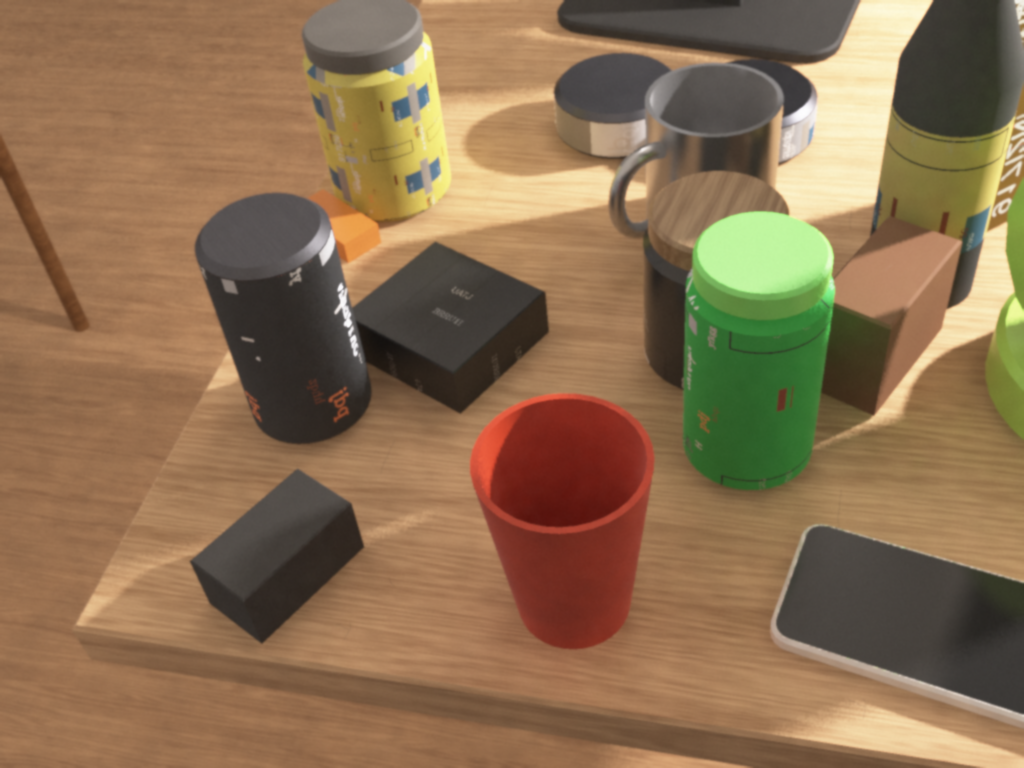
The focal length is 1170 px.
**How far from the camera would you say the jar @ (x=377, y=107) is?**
approximately 27.2 inches

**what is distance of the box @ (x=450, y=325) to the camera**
approximately 25.0 inches

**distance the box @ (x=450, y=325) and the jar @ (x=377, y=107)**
approximately 5.9 inches

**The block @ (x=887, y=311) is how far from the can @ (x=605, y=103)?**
approximately 11.0 inches

